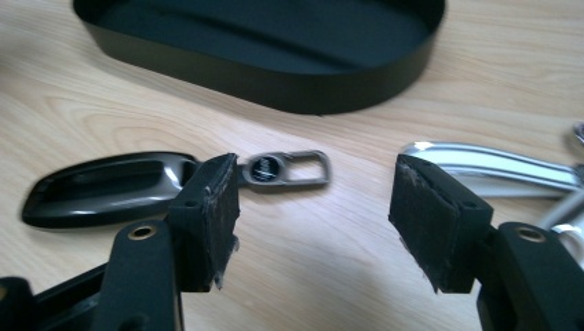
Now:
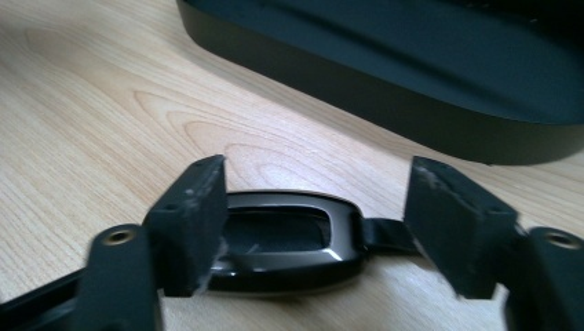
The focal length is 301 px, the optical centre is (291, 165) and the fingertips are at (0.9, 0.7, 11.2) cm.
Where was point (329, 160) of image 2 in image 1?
[193, 129]
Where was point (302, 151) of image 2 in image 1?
[173, 125]
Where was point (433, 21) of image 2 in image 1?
[305, 8]
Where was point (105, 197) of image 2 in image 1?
[12, 180]
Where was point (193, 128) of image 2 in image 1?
[91, 120]
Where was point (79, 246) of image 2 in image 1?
out of view
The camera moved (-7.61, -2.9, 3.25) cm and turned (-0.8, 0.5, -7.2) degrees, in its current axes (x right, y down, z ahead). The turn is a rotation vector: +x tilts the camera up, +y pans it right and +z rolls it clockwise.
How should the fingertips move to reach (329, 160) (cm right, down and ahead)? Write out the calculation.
Match in image 1: (193, 129)
Lens distortion: small
Without the rotation = (193, 129) rotated by (0.8, -0.5, 7.2) degrees = (195, 112)
Disparity in x = 195 - 329 = -134 px
Pixels from centre = 195 - 291 = -96 px
Depth = (focal length * move right - pixels from centre * move ahead) / disparity = (301 * (-7.61) - (-96) * 3.25) / (-134) = (-2290.61 - (-312)) / (-134) = -1978.61 / (-134) = 14.8 cm
Right of the camera = (x - centre x) * depth / focal length = (329 - 291) * 14.8 / 301 = 1.9 cm
Down from the camera = (y - centre y) * depth / focal length = (160 - 165) * 14.8 / 301 = -0.2 cm
Offset = (right, down, depth) - fingertips = (1.9, -0.2, 14.8) - (0.9, 0.7, 11.2) = (1.0, -0.9, 3.6) cm
Between the fingers? no
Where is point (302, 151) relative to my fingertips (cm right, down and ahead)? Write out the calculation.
Match in image 1: (173, 125)
Lens distortion: small
Without the rotation = (173, 125) rotated by (0.8, -0.5, 7.2) degrees = (176, 106)
Disparity in x = 176 - 302 = -126 px
Pixels from centre = 176 - 291 = -115 px
Depth = (focal length * move right - pixels from centre * move ahead) / disparity = (301 * (-7.61) - (-115) * 3.25) / (-126) = (-2290.61 - (-373.75)) / (-126) = -1916.86 / (-126) = 15.2 cm
Right of the camera = (x - centre x) * depth / focal length = (302 - 291) * 15.2 / 301 = 0.6 cm
Down from the camera = (y - centre y) * depth / focal length = (151 - 165) * 15.2 / 301 = -0.7 cm
Offset = (right, down, depth) - fingertips = (0.6, -0.7, 15.2) - (0.9, 0.7, 11.2) = (-0.3, -1.4, 4.0) cm
Between the fingers? no
